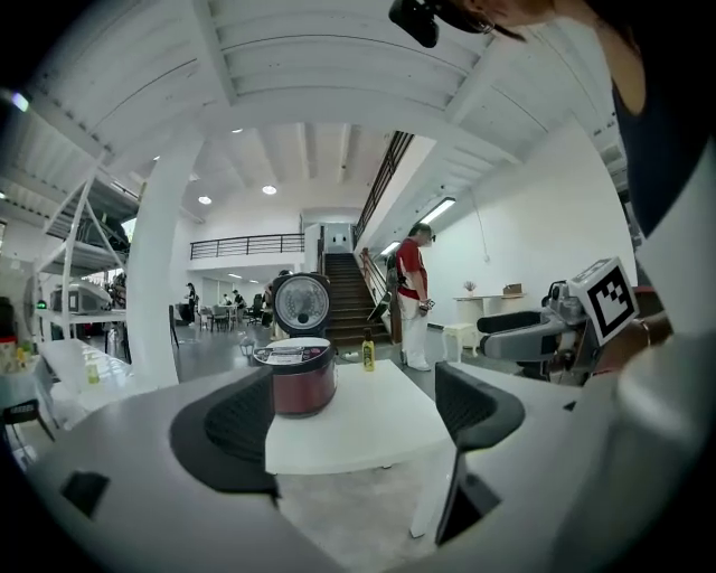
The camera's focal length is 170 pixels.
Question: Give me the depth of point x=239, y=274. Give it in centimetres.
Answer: ~558 centimeters.

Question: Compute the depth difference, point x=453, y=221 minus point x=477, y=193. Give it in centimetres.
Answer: ~67 centimeters.

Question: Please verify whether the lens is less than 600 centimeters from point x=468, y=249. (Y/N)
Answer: Y.

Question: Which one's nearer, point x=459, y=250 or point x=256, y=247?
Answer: Point x=459, y=250.

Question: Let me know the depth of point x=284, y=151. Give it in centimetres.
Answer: ~422 centimeters.

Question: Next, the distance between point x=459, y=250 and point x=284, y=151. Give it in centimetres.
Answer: ~563 centimeters.

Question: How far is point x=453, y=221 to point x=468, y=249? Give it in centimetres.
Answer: ~68 centimeters.

